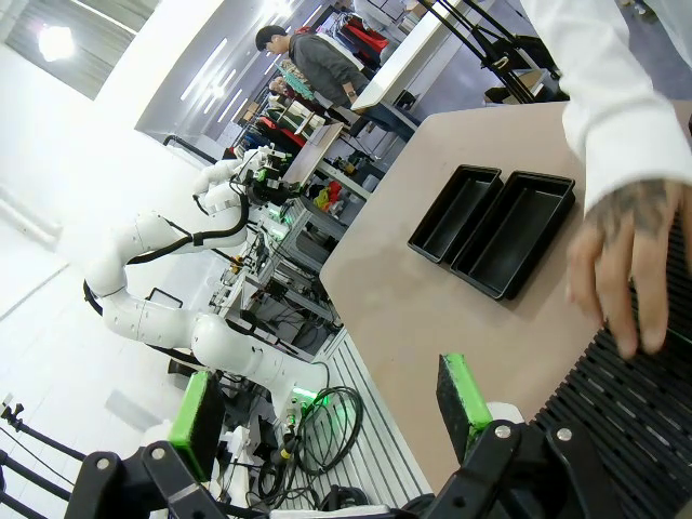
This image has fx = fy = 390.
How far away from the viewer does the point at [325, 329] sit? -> 3.071 m
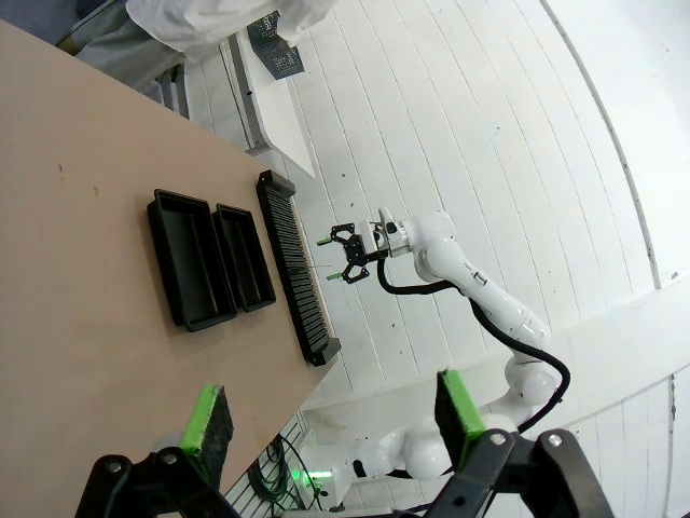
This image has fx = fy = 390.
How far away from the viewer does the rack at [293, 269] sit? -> 0.950 m
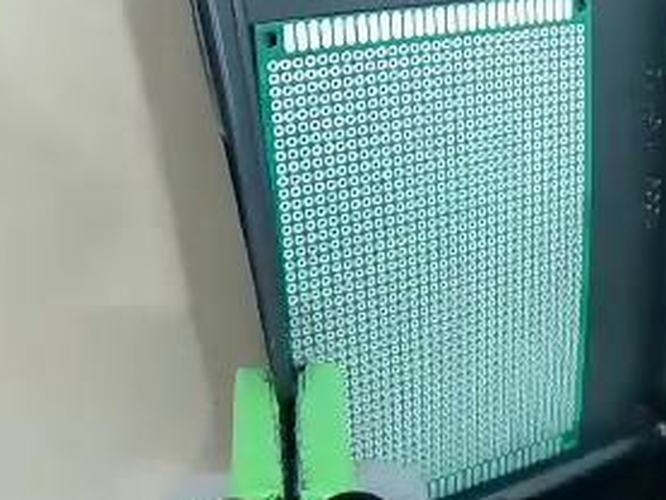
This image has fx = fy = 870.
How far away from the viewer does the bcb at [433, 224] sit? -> 0.168 m
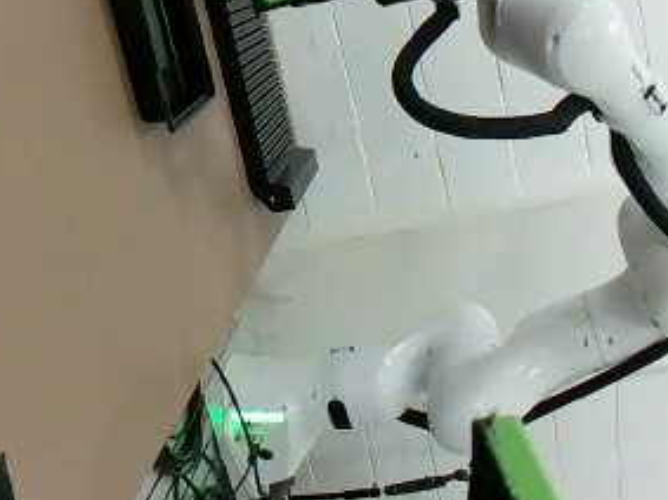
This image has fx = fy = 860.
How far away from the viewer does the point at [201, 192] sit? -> 0.826 m
